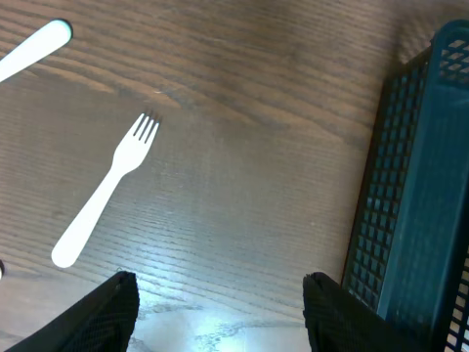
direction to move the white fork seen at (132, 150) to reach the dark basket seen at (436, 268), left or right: right
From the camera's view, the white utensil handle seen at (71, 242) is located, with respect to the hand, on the left.
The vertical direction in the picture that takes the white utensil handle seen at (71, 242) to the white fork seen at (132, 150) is up.
